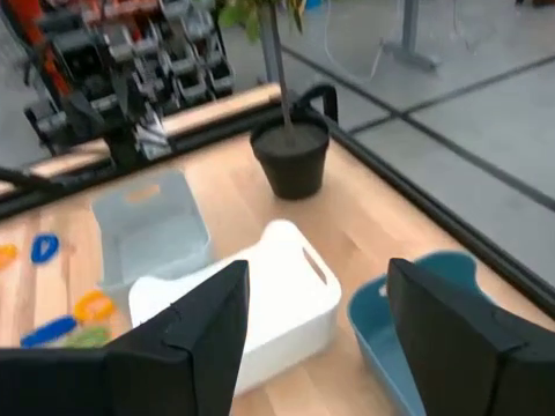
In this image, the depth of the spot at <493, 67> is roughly 2.70 m.
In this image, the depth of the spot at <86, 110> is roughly 0.46 m.
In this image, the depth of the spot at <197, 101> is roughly 2.36 m.
